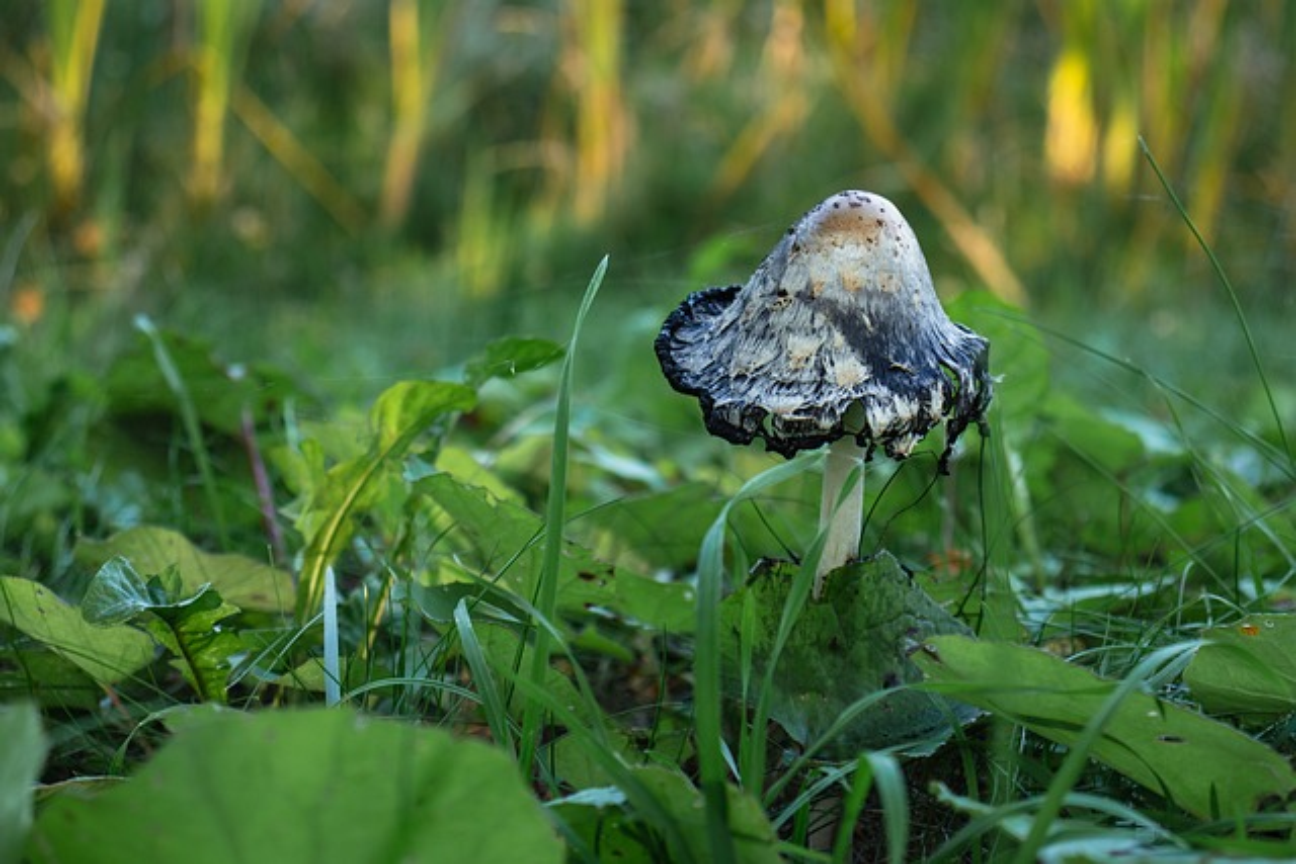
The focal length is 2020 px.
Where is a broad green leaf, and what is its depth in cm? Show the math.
Pixel: (576, 569)
Edge pixels: (418, 488), (691, 630)
Span in the image = √((691 − 418)² + (630 − 488)²) = 308 px
Real span ≈ 6.8 cm
Distance from the camera = focal length × real span ÷ span in the image = 2020 × 6.8 ÷ 308 = 44.6 cm
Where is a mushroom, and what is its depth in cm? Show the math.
Pixel: (833, 357)
Edge pixels: (748, 280), (946, 458)
Span in the image = √((946 − 748)² + (458 − 280)²) = 266 px
Real span ≈ 5.3 cm
Distance from the camera = focal length × real span ÷ span in the image = 2020 × 5.3 ÷ 266 = 40.2 cm
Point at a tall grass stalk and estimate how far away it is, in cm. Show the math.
Pixel: (553, 525)
Edge pixels: (525, 767), (606, 257)
Span in the image = √((606 − 525)² + (767 − 257)²) = 516 px
Real span ≈ 9.7 cm
Distance from the camera = focal length × real span ÷ span in the image = 2020 × 9.7 ÷ 516 = 38.0 cm
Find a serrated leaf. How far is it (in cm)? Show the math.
Pixel: (363, 470)
Edge pixels: (298, 620), (434, 381)
Span in the image = √((434 − 298)² + (620 − 381)²) = 275 px
Real span ≈ 6.3 cm
Distance from the camera = focal length × real span ÷ span in the image = 2020 × 6.3 ÷ 275 = 46.3 cm
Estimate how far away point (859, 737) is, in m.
0.396
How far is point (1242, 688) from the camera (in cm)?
39.0
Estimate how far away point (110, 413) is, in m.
0.616
